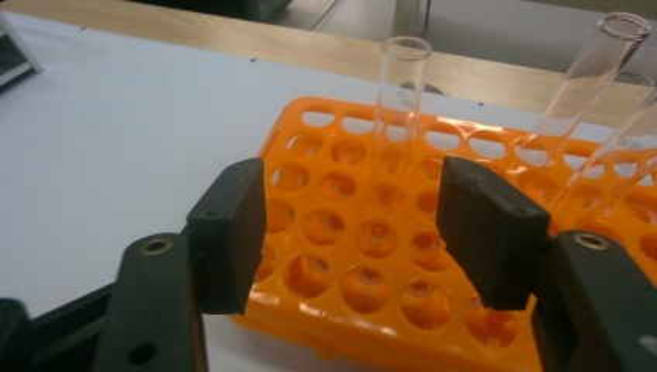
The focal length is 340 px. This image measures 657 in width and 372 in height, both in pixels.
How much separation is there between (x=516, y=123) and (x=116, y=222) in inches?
11.13

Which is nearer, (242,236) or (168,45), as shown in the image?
(242,236)

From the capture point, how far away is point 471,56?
1.535 meters

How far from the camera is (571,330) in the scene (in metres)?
0.066

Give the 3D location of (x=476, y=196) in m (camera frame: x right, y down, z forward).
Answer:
(0.037, 0.003, 0.084)

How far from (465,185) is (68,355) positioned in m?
0.092

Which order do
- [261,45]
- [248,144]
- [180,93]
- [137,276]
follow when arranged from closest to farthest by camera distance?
1. [137,276]
2. [248,144]
3. [180,93]
4. [261,45]

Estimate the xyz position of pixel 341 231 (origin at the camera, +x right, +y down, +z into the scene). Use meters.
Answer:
(0.006, 0.019, 0.142)

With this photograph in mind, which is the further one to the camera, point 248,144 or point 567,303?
point 248,144

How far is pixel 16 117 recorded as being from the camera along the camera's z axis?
26.3 centimetres

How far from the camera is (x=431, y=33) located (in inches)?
65.39

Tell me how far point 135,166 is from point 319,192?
15.0 centimetres

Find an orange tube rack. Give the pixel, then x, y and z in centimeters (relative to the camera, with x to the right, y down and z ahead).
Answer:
(326, 233), at (-0.1, 2.0, 14.2)

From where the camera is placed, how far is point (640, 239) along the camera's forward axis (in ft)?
0.453

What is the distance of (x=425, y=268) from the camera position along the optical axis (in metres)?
0.131

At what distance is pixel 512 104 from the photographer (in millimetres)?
298

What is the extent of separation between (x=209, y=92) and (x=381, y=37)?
1590 millimetres

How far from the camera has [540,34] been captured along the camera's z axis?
1655 mm
